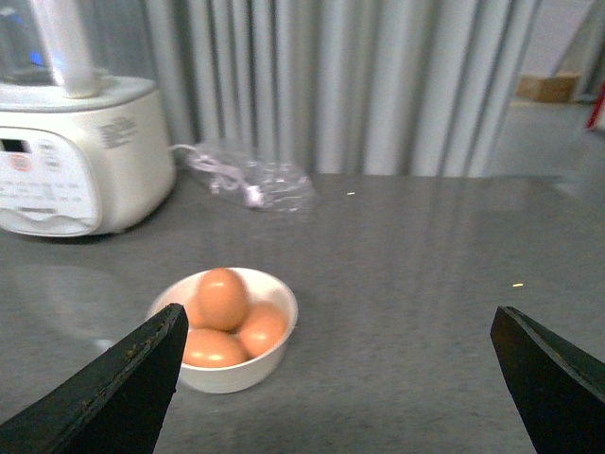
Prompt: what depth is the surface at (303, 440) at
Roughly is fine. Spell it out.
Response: two hundred sixty-seven millimetres

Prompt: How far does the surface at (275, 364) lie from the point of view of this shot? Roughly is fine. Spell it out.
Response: three hundred seven millimetres

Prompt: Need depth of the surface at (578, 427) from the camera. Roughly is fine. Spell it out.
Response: seventy-three millimetres

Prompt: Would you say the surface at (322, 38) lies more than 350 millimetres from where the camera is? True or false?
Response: true

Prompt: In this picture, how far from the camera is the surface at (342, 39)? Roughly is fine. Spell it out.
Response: five hundred eighty-seven millimetres

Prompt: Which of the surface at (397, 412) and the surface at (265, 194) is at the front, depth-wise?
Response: the surface at (397, 412)

